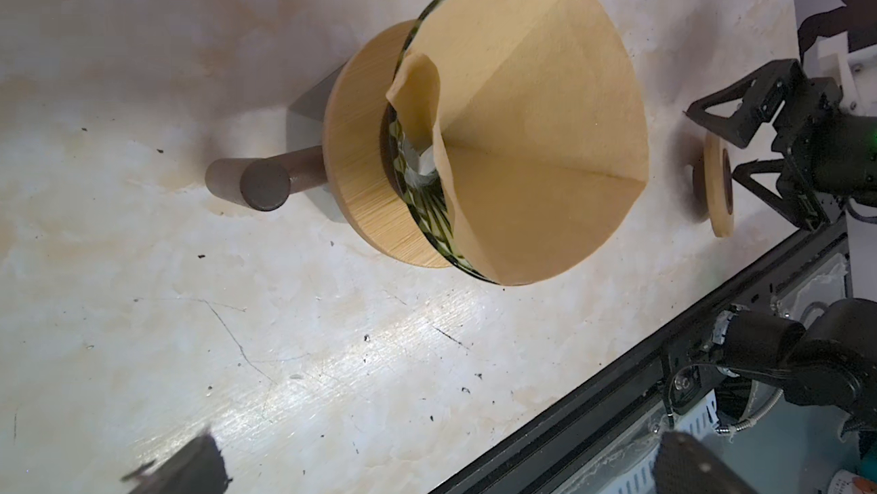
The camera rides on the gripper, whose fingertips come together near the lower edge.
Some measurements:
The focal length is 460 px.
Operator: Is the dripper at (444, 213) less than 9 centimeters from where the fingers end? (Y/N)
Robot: Y.
